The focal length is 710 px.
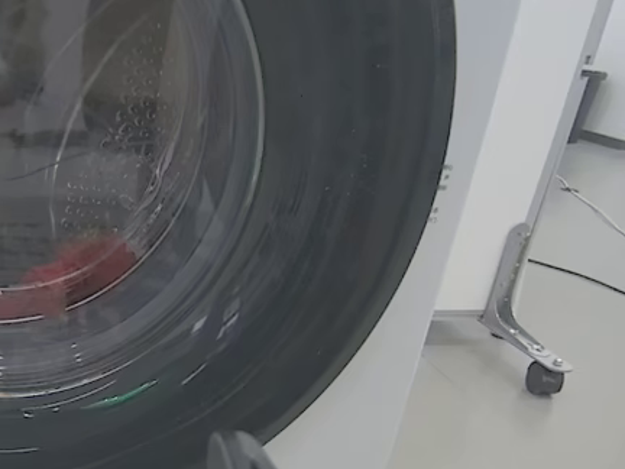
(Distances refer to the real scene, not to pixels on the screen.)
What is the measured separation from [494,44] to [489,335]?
1061mm

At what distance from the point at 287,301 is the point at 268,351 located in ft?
0.101

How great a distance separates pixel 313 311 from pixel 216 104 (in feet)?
0.431

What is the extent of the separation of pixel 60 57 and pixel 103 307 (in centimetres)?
15.8

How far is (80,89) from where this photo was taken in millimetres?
427

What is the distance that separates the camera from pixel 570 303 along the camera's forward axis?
167.9 centimetres

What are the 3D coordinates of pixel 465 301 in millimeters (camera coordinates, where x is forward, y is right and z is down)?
(1333, 251, 123)

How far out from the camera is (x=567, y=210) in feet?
7.776

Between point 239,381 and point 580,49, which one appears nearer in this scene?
point 239,381

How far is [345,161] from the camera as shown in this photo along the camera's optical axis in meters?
0.413

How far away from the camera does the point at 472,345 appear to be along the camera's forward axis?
1387 millimetres

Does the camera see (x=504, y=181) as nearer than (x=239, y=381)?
No

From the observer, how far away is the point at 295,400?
0.433m

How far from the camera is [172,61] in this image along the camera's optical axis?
16.66 inches

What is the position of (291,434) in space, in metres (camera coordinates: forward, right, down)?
(0.502, -0.011, 0.141)

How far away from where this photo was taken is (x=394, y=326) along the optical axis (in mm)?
503

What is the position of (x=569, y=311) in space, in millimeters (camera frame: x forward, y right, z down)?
(1630, 502, 170)

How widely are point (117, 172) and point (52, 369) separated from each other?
0.438 feet

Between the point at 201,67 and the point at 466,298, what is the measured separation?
3.231ft

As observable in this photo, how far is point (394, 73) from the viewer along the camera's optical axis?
0.399 m
